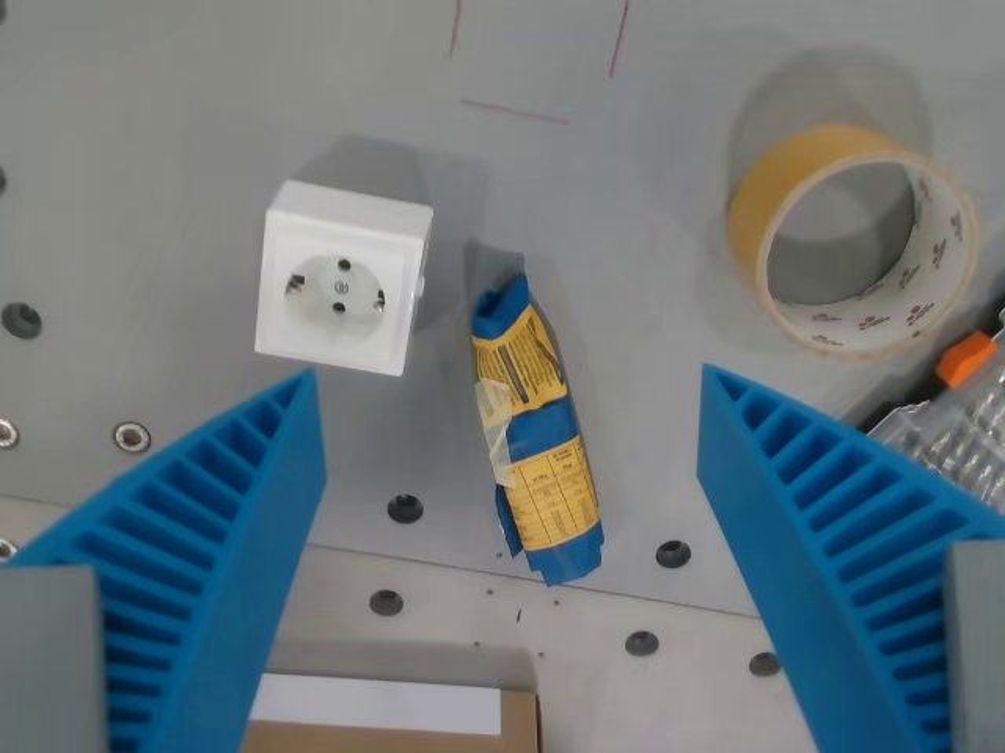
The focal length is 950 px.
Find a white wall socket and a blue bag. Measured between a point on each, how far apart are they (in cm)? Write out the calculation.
White wall socket: at (341, 298), depth ≈ 39.3 cm
Blue bag: at (534, 433), depth ≈ 42.9 cm
Difference across the image ≈ 10.0 cm
Depth difference = 42.9 - 39.3 = 3.6 cm
Distance = √(difference across the image² + depth difference²) = √(10.0² + 3.6²) = 10.6 cm
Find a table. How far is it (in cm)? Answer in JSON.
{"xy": [189, 126], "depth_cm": 39.1}
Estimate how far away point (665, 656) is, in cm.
52.2
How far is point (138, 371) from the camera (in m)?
0.44
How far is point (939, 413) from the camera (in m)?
0.44
